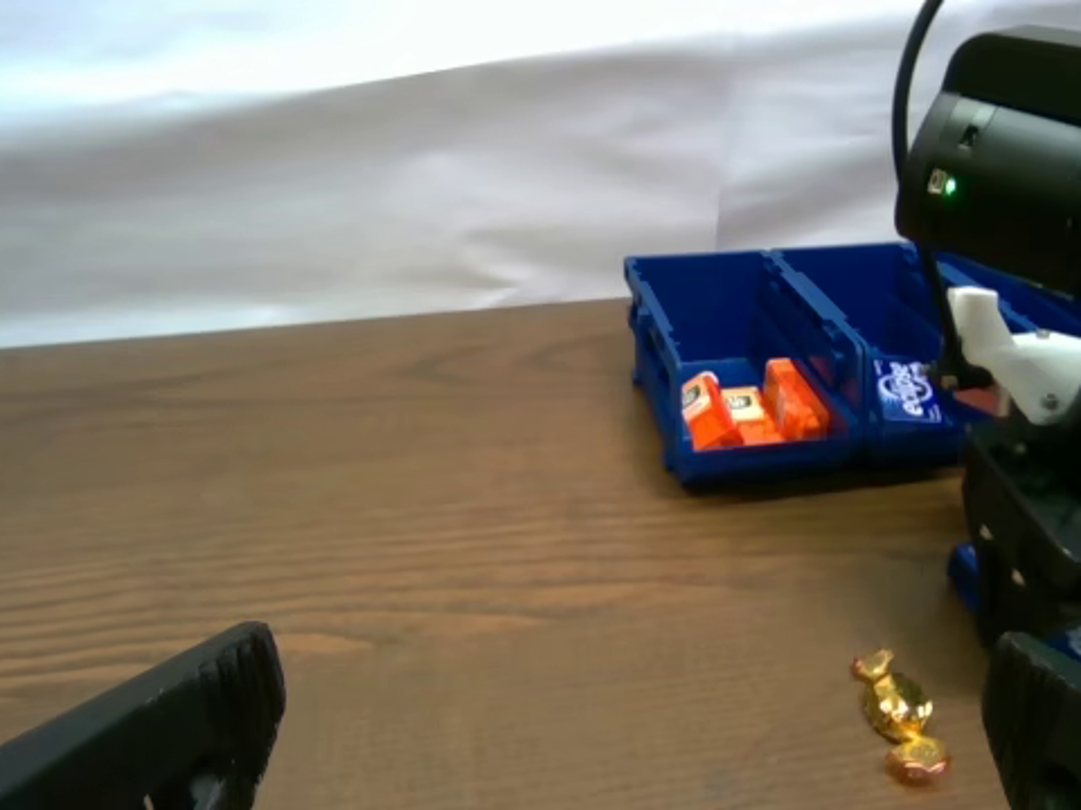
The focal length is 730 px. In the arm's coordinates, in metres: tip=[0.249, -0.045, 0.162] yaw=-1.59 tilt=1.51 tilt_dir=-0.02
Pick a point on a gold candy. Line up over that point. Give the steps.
Gold candy: pixel (899, 707)
Where the gripper would land: below the image
Error right in the image ≈ 0.100 m
Error up in the image ≈ 0.121 m
Image right, in the arm's axes = (cos(yaw), sin(yaw)) = (cos(-1.59), sin(-1.59)) = (-0.019, -1.000)
Image up, in the arm's axes = (-sin(yaw), cos(yaw)) = (1.000, -0.019)
Move = error right * image right + error up * image up = 0.100 * (-0.019, -1.000) + 0.121 * (1.000, -0.019) = (0.119, -0.102) m
Target = tip + move = (0.249, -0.045) + (0.119, -0.102) = (0.368, -0.147) m
Length of the move = sqrt(0.119^2 + (-0.102)^2) = 0.157 m
Lined up already (within 0.02 m)? 0.157 >= 0.02, so no
